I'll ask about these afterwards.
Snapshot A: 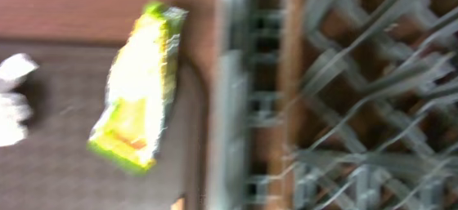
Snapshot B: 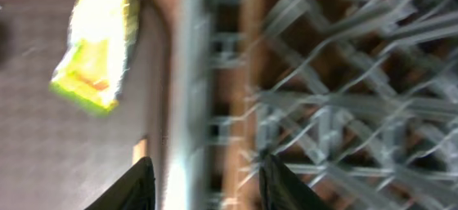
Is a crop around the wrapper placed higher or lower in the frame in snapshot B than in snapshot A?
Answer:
higher
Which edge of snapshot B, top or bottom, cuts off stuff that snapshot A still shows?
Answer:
top
